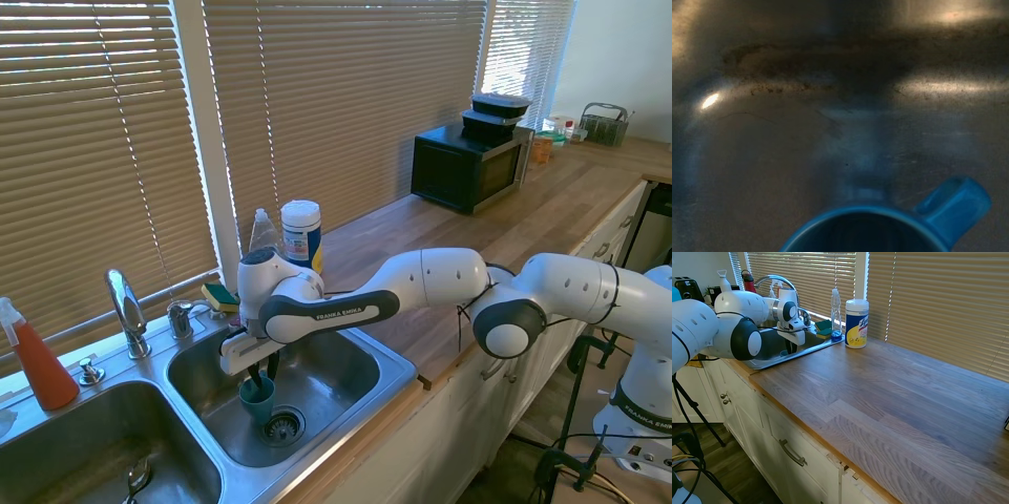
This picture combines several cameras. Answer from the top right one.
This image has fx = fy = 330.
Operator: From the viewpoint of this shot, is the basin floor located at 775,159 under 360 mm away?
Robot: Yes.
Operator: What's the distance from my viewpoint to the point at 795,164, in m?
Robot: 0.155 m.
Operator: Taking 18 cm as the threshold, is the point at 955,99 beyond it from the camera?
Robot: No.
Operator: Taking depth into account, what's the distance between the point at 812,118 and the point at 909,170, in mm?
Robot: 50 mm.
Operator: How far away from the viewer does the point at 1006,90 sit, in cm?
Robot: 14.1 cm.
